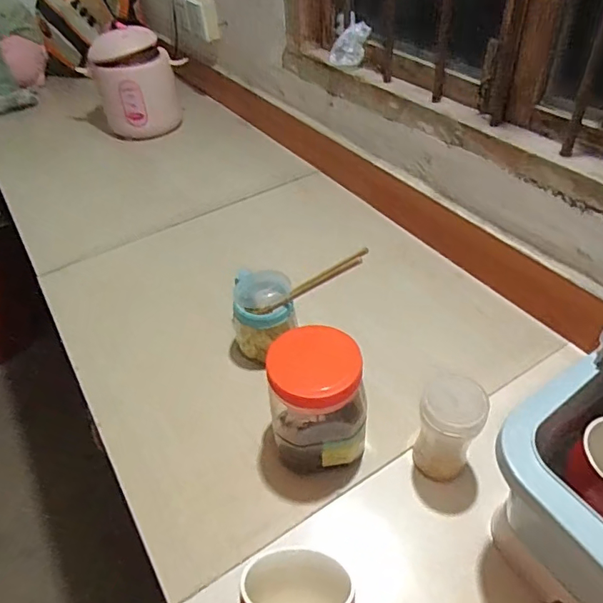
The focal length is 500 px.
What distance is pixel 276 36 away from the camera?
3.421 feet

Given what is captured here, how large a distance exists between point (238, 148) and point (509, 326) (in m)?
1.07

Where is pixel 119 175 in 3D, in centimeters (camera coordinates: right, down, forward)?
(-45.8, -31.8, 127.0)

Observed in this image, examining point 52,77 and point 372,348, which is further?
point 52,77

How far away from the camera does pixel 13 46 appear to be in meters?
1.49

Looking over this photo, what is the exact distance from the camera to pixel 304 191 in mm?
981

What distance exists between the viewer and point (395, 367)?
0.66 meters

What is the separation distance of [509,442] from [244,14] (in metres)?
1.08

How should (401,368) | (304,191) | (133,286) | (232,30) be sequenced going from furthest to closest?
(232,30), (304,191), (133,286), (401,368)

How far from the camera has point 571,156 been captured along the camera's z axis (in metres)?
0.62

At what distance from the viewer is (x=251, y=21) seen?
1109 millimetres

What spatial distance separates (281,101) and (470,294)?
64.0 centimetres

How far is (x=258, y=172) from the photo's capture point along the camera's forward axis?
5.168 ft

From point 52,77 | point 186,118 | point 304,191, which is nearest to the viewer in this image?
point 304,191

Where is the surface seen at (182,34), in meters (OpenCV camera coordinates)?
(-0.321, -0.721, 1.360)

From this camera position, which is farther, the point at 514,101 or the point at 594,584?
the point at 514,101

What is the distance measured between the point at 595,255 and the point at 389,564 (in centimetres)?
43.2

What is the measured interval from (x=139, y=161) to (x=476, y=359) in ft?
3.27

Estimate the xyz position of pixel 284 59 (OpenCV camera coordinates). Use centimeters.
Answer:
(-3.5, -50.2, 104.6)

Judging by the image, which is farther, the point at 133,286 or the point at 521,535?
the point at 133,286

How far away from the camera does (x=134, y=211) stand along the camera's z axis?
1220mm

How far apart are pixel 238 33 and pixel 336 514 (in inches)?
43.02

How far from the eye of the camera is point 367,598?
1.569ft
